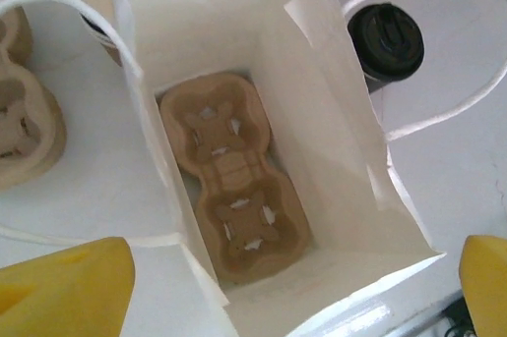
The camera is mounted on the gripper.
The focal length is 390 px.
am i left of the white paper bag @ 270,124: no
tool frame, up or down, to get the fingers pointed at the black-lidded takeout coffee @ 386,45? down
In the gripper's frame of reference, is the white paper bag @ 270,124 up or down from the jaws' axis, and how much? down by 0.120 m
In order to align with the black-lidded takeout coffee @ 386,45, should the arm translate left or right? right
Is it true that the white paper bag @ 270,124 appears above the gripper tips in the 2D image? yes
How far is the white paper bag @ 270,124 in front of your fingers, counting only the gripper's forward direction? 0.304 m
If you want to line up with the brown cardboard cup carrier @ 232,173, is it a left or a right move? left
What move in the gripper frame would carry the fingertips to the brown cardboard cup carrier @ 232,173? left by 0.062 m, down by 0.154 m, forward by 0.259 m
